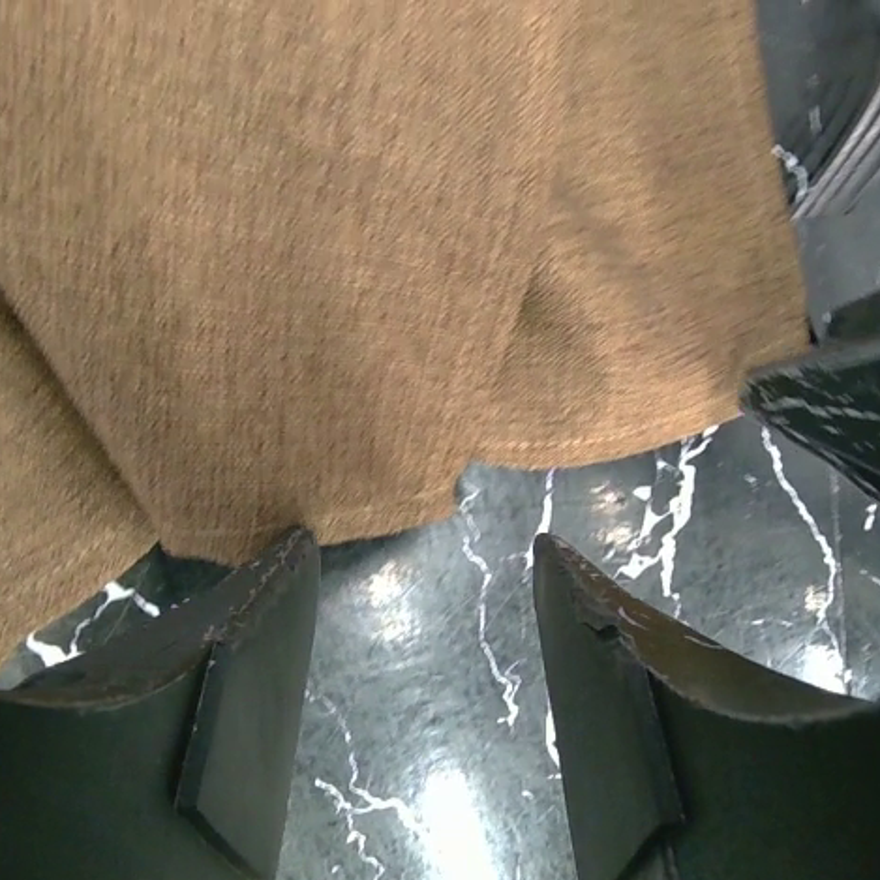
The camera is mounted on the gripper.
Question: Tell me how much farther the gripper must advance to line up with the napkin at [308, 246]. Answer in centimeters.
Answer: About 3.5cm, forward only.

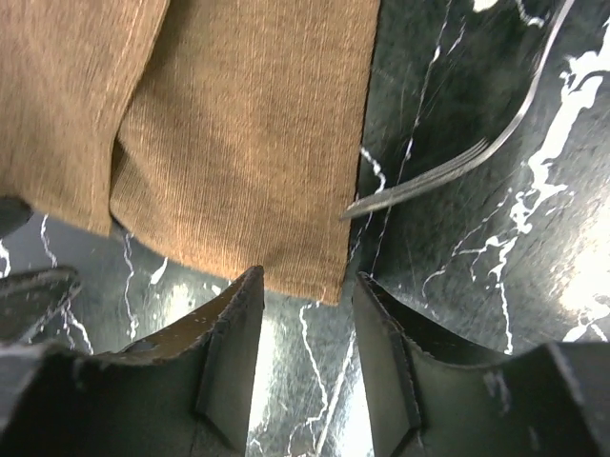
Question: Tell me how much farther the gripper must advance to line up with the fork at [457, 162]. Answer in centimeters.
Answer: About 1.7cm, forward only.

